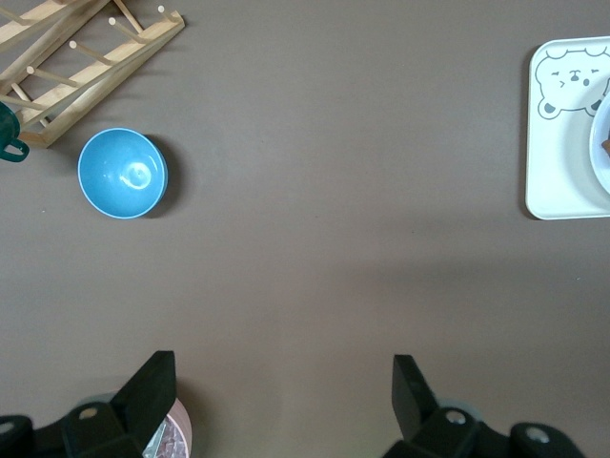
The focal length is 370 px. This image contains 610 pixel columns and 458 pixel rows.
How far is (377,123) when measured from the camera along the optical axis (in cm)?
57.6

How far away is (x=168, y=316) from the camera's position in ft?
2.081

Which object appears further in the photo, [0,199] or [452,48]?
[0,199]

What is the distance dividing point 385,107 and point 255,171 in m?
0.227

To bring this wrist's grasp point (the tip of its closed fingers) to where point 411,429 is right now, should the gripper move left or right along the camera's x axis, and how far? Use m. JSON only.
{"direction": "right", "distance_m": 0.045}

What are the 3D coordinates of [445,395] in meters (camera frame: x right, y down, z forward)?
(0.237, 0.280, 0.633)

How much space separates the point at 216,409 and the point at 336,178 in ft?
1.497

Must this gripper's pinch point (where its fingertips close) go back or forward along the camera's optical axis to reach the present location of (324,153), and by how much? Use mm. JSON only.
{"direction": "forward", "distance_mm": 422}

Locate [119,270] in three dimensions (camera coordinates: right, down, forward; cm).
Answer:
(-32.1, 6.3, 62.6)

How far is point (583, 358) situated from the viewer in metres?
0.615

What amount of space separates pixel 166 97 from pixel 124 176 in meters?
0.143

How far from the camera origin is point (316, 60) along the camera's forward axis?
1.860ft

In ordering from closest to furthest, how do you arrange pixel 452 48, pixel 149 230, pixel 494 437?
1. pixel 494 437
2. pixel 452 48
3. pixel 149 230

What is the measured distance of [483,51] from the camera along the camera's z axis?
0.556 meters

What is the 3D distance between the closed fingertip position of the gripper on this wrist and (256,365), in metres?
0.510

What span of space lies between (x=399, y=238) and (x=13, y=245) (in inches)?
25.75

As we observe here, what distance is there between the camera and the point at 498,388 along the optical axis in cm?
62.8

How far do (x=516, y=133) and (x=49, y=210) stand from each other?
771 millimetres

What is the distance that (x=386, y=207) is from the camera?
0.594m

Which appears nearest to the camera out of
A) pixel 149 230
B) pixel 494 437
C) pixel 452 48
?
pixel 494 437

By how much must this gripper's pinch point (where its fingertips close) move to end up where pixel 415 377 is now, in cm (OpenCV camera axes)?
(4.8, -1.1, -3.5)

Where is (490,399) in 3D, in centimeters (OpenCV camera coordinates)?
(31.4, 28.6, 63.1)

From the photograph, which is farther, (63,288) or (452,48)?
(63,288)

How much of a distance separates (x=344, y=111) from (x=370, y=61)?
8.3cm

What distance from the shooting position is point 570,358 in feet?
2.022

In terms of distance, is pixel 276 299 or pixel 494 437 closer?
pixel 494 437

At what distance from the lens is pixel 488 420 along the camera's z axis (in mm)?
636
